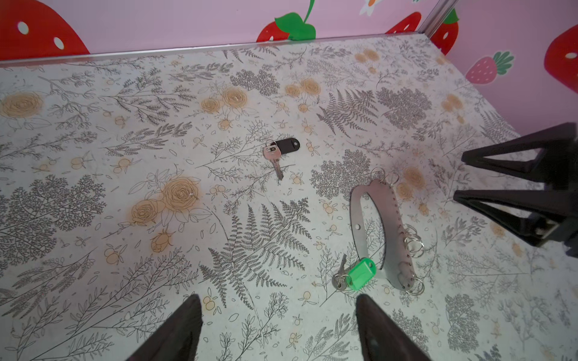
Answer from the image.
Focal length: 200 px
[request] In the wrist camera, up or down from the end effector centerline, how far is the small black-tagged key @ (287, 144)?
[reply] Looks like 0.6 cm up.
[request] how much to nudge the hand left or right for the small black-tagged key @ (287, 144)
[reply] 1.5 cm to the right or so.
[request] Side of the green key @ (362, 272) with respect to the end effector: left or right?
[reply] From what I can see, right.
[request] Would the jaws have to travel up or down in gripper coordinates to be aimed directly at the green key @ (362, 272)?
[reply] It's down in the gripper's frame.
